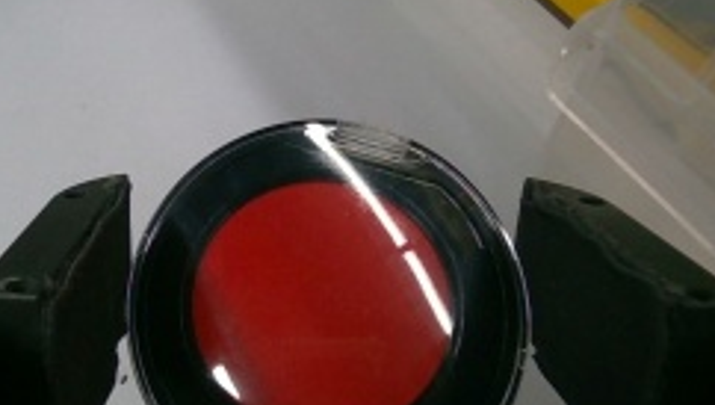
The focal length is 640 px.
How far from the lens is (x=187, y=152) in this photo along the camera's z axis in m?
0.22

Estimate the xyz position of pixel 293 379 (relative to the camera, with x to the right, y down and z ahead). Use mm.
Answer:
(-8, 22, 80)

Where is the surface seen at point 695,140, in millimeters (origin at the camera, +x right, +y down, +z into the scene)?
(55, -11, 116)

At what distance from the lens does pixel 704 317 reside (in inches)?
2.78

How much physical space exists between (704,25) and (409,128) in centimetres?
9.6

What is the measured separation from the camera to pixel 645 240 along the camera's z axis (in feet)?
0.27

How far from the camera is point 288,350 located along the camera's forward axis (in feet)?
0.27

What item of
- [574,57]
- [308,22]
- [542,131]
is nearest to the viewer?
[574,57]

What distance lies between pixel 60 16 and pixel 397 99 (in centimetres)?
14.4

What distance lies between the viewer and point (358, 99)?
0.24 m

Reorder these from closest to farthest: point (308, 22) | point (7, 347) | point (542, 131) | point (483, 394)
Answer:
1. point (7, 347)
2. point (483, 394)
3. point (542, 131)
4. point (308, 22)

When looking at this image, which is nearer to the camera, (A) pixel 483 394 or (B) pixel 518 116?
(A) pixel 483 394

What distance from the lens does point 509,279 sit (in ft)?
0.28

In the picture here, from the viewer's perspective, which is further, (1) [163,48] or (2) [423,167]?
(1) [163,48]

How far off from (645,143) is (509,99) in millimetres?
122

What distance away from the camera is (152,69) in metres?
0.24

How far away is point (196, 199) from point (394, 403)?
0.04m

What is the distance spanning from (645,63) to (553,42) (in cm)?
14.4

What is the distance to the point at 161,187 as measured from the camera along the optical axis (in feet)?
0.70

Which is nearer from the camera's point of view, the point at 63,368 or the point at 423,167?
the point at 63,368

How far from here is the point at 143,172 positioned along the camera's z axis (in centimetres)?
21.7

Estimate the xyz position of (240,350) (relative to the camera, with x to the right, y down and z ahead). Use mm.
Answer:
(-15, 19, 81)
